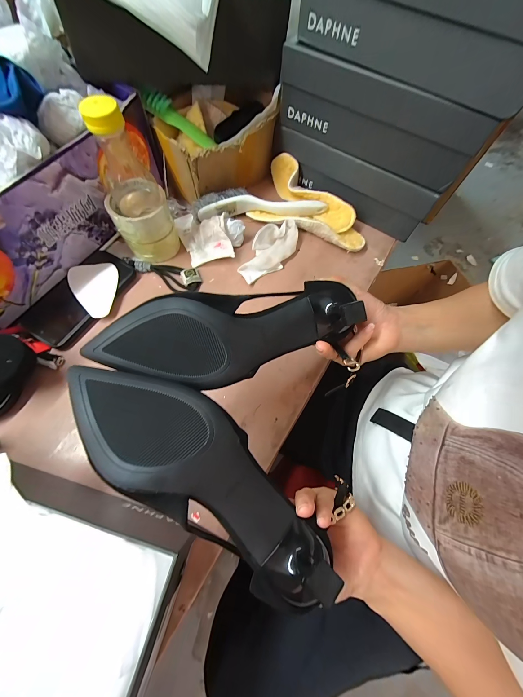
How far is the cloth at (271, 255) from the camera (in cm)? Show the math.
Opposite edges: (293, 220), (245, 281)
Physical size ~ 12.9 cm
Apparent size = sqrt((293 - 245)**2 + (281 - 220)**2) = 78 px
Focal length ~ 250 px
Distance = focal length * physical size / apparent size = 250 * 12.9 / 78 = 41.3 cm
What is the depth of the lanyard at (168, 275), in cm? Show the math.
Opposite edges: (124, 262), (200, 275)
Physical size ~ 12.4 cm
Apparent size = sqrt((200 - 124)**2 + (275 - 262)**2) = 77 px
Distance = focal length * physical size / apparent size = 250 * 12.4 / 77 = 40.3 cm
